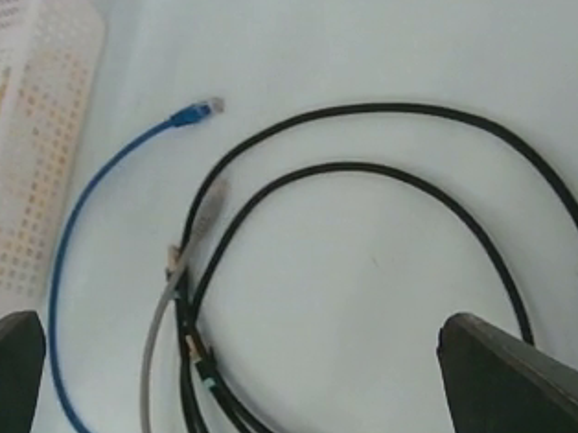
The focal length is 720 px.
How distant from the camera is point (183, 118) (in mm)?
555

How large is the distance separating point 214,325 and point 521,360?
1.304 ft

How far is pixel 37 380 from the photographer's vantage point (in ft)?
0.465

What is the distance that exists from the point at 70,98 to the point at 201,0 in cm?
13.8

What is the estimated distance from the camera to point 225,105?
0.550 meters

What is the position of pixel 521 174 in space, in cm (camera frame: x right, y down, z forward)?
(13.0, -2.3, 41.3)

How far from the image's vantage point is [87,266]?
583mm

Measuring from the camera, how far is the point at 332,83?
19.74 inches

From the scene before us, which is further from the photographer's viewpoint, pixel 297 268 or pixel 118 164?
pixel 118 164

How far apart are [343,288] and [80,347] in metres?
0.236

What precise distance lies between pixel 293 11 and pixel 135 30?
169mm

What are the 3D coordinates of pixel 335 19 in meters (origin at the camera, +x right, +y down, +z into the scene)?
(0.032, -0.139, 0.516)

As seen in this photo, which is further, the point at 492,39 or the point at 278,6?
the point at 278,6

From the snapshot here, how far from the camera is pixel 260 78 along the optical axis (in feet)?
1.768

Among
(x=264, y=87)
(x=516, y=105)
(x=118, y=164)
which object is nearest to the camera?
(x=516, y=105)

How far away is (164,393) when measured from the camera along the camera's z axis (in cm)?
50.4

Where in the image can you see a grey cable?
(146, 389)

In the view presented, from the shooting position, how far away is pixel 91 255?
58.5 centimetres
